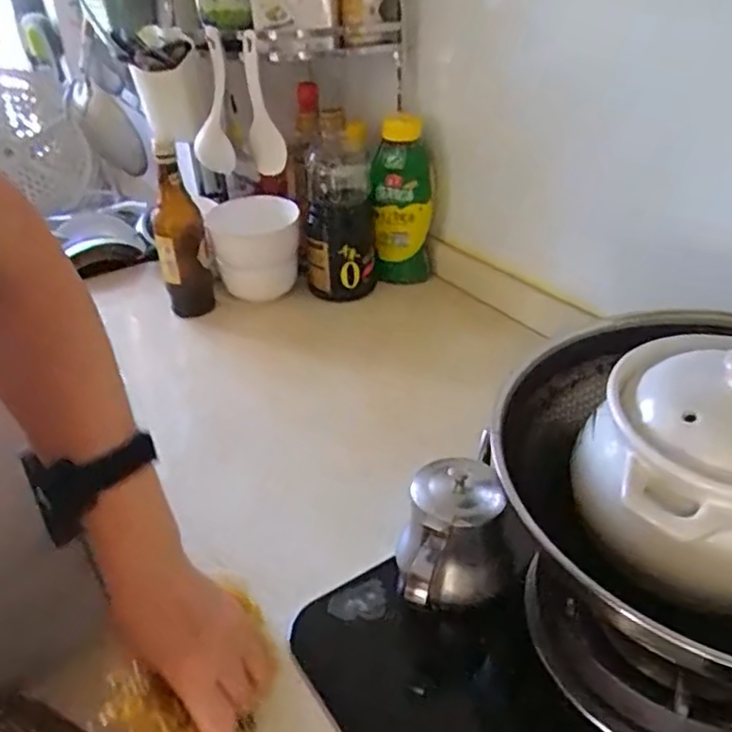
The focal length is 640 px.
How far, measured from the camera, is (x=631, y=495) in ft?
1.316

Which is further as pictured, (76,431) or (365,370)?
(365,370)

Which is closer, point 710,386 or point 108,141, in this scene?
point 710,386

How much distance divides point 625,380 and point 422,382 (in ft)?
1.278

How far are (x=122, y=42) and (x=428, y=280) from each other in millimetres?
547

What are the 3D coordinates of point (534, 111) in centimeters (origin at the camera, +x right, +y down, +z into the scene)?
(27.4, -41.3, 105.9)

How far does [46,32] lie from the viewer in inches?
51.63

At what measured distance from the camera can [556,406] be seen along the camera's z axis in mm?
554

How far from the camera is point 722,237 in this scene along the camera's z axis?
40.53 inches

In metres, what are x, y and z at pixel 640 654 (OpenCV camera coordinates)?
(0.191, 0.201, 0.448)

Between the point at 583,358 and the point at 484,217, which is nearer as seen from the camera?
the point at 583,358

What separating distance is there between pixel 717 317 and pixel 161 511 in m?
0.475

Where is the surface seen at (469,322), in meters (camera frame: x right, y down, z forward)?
(0.147, -0.061, 0.917)

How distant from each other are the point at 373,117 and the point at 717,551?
3.186ft

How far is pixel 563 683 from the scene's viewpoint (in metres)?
0.447

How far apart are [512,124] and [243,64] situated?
0.487 metres

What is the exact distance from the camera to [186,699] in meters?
0.399

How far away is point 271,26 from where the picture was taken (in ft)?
2.887

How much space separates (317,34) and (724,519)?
2.581 ft

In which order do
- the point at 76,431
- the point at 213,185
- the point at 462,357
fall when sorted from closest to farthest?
the point at 76,431 < the point at 462,357 < the point at 213,185

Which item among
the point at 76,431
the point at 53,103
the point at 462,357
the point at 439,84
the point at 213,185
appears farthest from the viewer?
the point at 53,103

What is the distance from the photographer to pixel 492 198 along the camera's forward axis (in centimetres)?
131.7

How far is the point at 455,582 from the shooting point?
48.4 cm
